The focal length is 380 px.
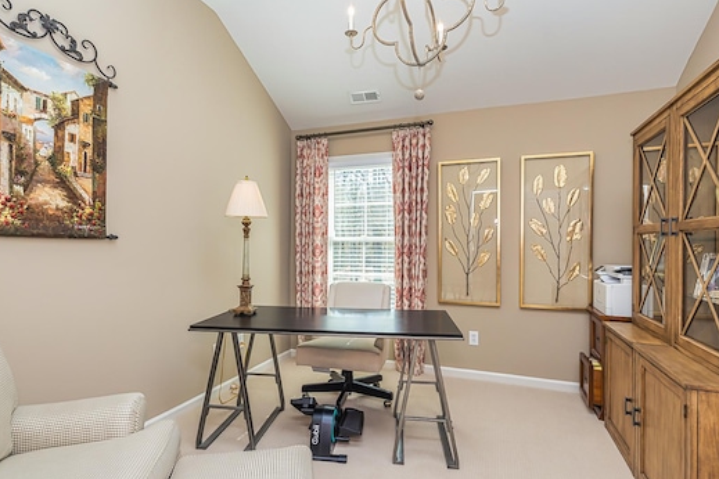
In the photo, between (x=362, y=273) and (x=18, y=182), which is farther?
(x=362, y=273)

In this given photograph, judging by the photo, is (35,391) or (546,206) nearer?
(35,391)

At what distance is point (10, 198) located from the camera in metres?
1.75

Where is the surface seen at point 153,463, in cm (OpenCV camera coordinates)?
(-67, 73, 118)

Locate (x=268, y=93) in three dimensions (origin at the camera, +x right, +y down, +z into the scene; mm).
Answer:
(-918, -1447, 3840)

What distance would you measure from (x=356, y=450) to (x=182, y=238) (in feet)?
6.12

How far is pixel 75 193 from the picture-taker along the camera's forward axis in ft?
6.68

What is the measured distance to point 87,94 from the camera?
2112 mm

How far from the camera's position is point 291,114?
4.09m

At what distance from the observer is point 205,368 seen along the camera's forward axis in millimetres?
2891

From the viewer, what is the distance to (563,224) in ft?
11.0

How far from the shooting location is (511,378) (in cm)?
341

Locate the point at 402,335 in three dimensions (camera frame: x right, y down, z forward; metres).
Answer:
(0.22, 0.51, 1.97)

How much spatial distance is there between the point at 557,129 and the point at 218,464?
355 centimetres

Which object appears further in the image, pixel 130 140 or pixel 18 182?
pixel 130 140

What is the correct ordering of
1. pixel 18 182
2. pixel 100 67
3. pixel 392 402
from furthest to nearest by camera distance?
pixel 392 402, pixel 100 67, pixel 18 182

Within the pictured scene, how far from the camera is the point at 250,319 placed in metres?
2.44

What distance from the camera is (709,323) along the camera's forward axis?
167 centimetres

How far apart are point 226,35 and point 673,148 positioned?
3.24 metres

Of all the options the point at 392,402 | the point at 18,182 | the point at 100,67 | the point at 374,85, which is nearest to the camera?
the point at 18,182

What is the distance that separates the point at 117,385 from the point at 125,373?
3.2 inches

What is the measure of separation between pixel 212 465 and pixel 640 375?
207 cm

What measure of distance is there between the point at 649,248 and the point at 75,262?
11.0 feet
